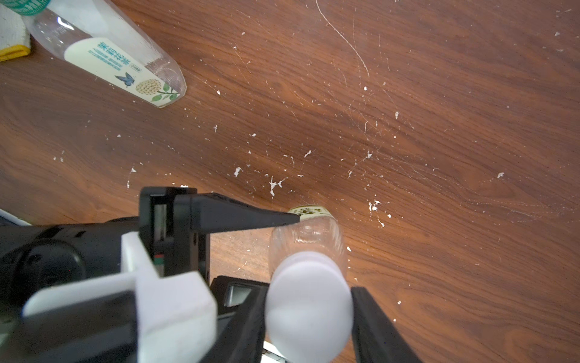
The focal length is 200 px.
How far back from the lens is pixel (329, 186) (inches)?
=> Depth: 11.9 inches.
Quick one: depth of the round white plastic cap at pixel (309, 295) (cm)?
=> Its depth is about 8.6 centimetres.
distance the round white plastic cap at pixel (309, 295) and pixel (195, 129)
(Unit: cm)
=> Straight line: 30.1 centimetres.
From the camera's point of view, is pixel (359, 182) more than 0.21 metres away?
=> Yes
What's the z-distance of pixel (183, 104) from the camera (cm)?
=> Roughly 31.0 centimetres.
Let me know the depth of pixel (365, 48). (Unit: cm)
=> Looks like 31.1 centimetres.
